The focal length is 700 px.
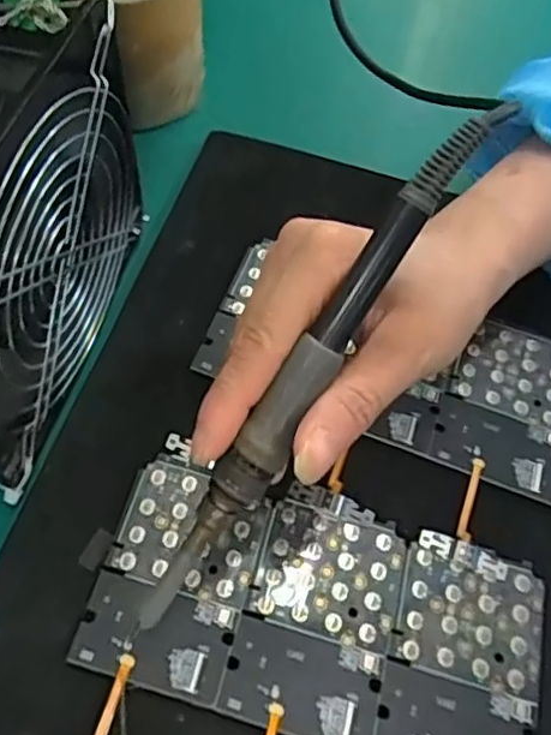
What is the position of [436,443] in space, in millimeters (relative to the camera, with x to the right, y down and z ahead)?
(70, 31, 315)

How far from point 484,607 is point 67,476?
175 mm

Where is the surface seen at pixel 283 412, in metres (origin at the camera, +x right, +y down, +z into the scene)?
(0.003, 0.013, 0.235)

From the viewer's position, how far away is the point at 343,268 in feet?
0.766

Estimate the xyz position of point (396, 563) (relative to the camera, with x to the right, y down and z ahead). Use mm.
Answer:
(48, 75, 294)

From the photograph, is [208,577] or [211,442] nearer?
[211,442]

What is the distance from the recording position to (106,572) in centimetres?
28.9

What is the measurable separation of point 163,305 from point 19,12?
0.151m

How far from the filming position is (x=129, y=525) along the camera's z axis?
296mm

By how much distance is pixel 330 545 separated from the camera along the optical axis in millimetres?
296

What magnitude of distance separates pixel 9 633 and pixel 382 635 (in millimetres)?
140

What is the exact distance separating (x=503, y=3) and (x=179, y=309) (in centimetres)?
99.4

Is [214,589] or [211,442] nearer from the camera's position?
[211,442]

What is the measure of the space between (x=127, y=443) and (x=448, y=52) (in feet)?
3.790

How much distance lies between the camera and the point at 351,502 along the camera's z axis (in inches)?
11.79

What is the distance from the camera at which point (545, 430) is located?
1.047 feet

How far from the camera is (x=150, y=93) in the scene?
0.370m

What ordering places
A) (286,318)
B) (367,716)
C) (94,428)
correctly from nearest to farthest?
(286,318)
(367,716)
(94,428)

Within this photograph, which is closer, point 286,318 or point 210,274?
point 286,318

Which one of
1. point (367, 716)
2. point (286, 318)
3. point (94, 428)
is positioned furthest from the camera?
point (94, 428)

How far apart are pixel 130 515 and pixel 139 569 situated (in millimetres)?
21

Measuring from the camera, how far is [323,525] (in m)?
0.298

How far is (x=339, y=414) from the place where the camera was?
0.756ft
